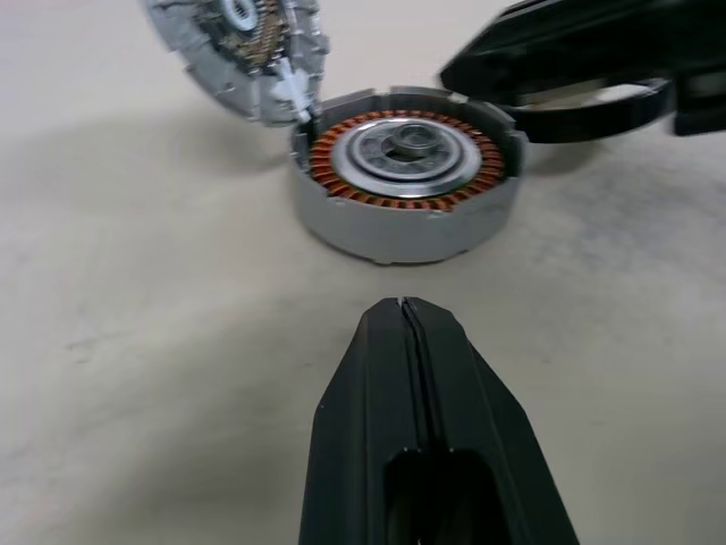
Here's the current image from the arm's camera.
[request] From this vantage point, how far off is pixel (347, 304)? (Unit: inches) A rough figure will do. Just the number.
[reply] 6
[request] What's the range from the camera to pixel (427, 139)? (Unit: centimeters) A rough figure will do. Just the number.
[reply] 18
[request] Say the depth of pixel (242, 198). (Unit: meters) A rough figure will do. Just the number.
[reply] 0.20
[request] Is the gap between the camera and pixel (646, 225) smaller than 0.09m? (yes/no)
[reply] no
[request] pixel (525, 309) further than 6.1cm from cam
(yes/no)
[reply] yes
